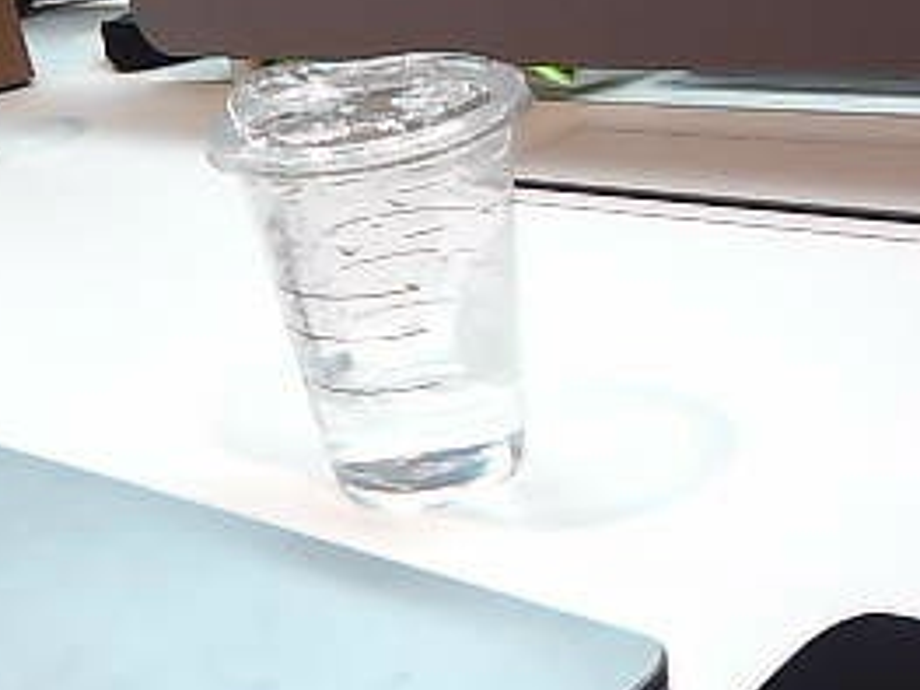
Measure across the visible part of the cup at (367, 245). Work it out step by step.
Actual size ≈ 13.6 cm
Opposite edges: (365, 502), (369, 61)
Size in pixels = √((369 - 365)² + (502 - 61)²) = 441 px
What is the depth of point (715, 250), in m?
0.653
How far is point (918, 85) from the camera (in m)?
0.786
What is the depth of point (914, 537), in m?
0.436
